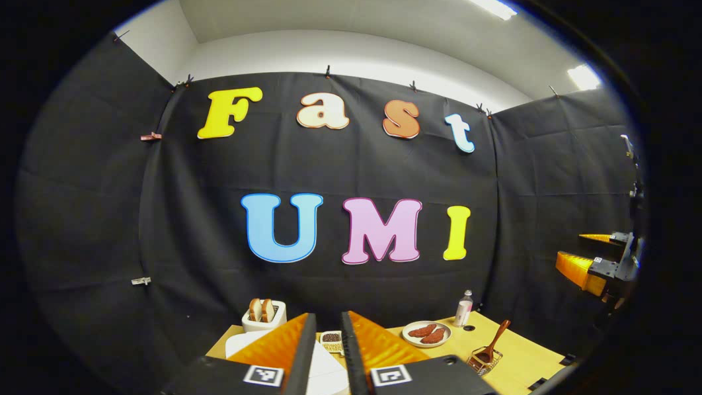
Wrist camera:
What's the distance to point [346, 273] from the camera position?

About 80.7 cm.

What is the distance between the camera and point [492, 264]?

That's 98.3 cm.

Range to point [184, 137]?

Roughly 73.8 cm from the viewpoint.

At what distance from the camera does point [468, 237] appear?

Depth: 94.8 cm.

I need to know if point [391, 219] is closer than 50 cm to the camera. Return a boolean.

false

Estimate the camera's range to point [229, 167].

Around 78.3 cm.

